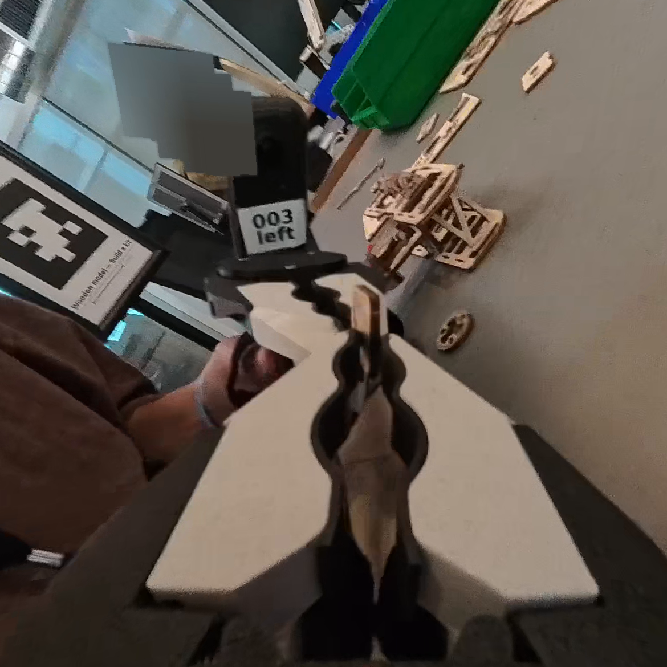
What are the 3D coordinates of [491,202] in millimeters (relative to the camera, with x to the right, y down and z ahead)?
(106, -83, 304)

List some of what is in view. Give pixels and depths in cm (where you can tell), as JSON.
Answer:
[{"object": "small gear", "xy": [454, 329], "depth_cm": 25.2}, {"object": "half-built wooden model", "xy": [431, 216]}]

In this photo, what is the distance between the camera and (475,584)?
6.0cm

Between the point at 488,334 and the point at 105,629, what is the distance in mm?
200

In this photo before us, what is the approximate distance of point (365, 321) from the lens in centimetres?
14.8

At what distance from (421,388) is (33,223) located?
85.1 centimetres

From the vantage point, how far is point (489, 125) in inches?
15.20

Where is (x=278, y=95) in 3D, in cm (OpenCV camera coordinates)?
(-3.0, -13.8, 29.6)

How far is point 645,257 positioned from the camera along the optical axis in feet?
0.54

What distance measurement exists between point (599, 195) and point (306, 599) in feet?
0.71

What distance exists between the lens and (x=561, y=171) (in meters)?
0.25

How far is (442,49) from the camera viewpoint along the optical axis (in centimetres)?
61.5

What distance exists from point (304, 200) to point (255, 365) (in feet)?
0.33

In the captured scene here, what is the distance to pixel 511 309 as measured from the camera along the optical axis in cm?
21.8

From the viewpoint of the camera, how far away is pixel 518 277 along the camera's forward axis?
229 millimetres
